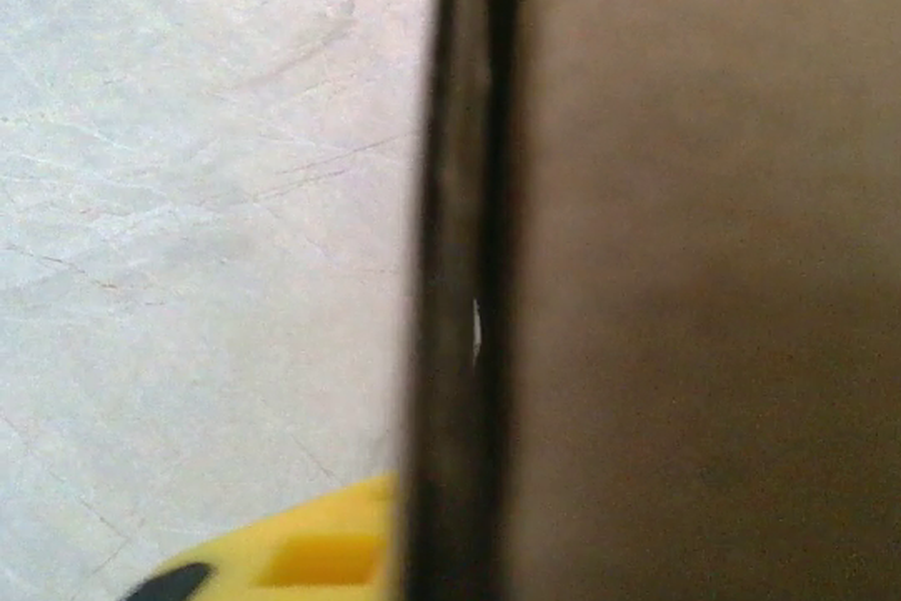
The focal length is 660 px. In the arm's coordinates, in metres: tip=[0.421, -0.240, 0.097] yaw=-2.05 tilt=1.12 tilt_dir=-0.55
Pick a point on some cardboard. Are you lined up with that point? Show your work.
Cardboard: pixel (781, 260)
Going straight down, the gripper lands at: (481, 592)
Error right in the picture: about 0.012 m
Error up in the picture: about 0.002 m
Picture right, in the arm's axes = (cos(yaw), sin(yaw)) = (cos(-2.05), sin(-2.05)) = (-0.461, -0.887)
Picture up, in the arm's axes = (-sin(yaw), cos(yaw)) = (0.887, -0.461)
Move = error right * picture right + error up * picture up = 0.012 * (-0.461, -0.887) + 0.002 * (0.887, -0.461) = (-0.004, -0.012) m
Target = tip + move = (0.421, -0.240) + (-0.004, -0.012) = (0.417, -0.252) m
Length of the move = sqrt((-0.004)^2 + (-0.012)^2) = 0.013 m
Lined up (within 0.02 m)? 0.013 < 0.02, so yes
